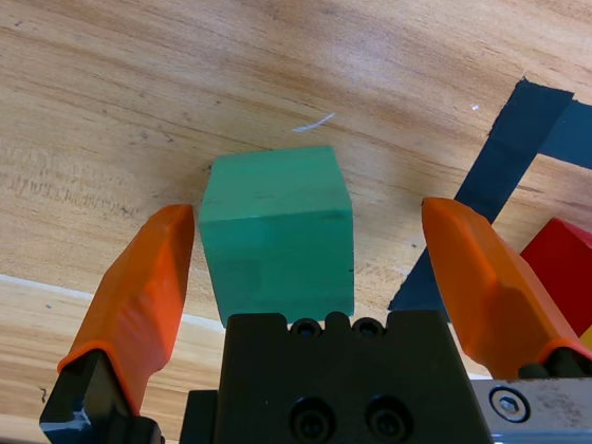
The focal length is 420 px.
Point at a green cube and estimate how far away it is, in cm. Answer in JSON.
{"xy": [278, 230], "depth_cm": 10.8}
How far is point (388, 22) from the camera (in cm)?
12.3
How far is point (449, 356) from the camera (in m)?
0.075
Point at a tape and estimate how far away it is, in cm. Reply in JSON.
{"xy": [495, 169], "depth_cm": 14.7}
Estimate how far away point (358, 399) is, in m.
0.068
